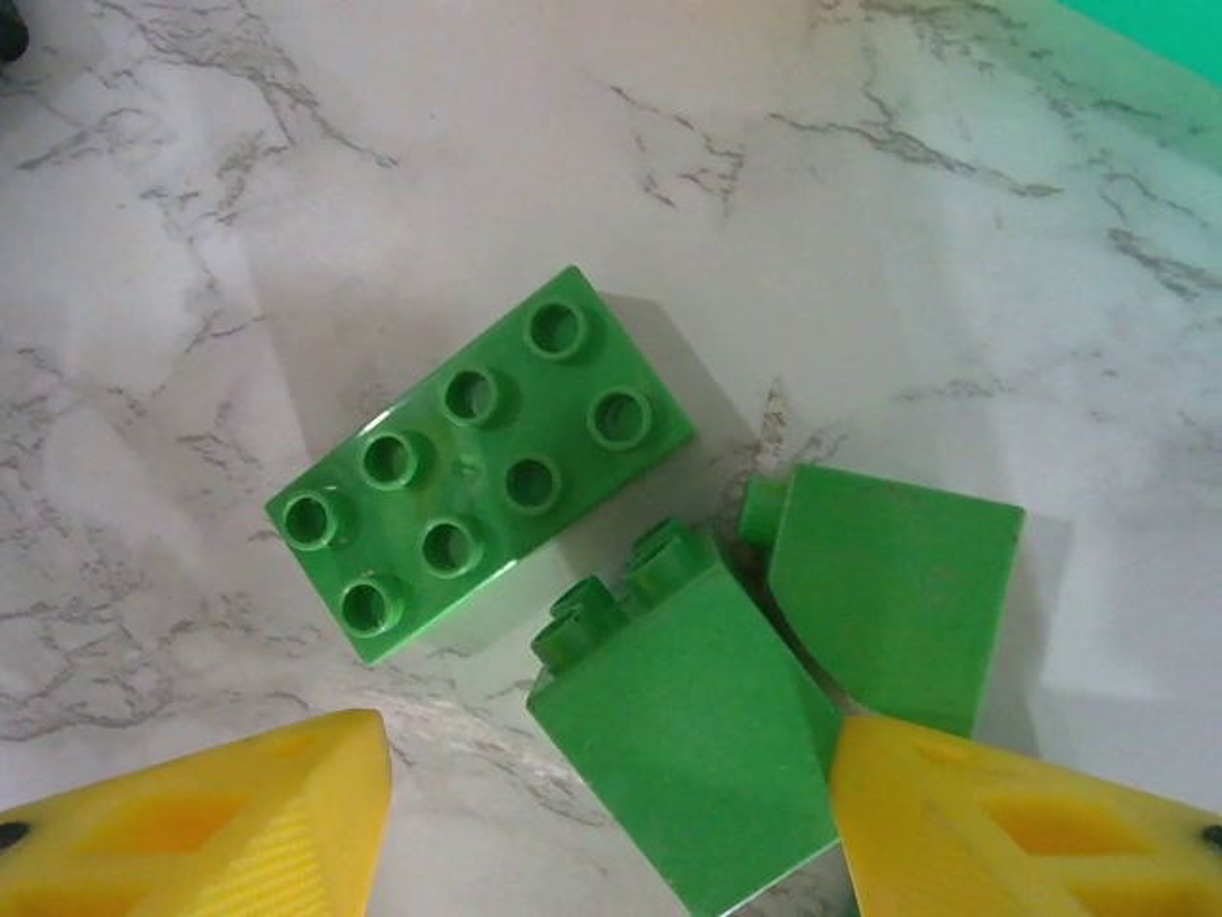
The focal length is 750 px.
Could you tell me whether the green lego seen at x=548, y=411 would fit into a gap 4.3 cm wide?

yes

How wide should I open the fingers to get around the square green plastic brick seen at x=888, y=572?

approximately 2.8 cm

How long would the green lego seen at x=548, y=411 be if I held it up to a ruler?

approximately 6.2 cm

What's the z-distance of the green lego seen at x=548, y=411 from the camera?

approximately 11.1 cm

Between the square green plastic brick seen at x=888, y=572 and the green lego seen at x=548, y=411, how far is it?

approximately 5.2 cm

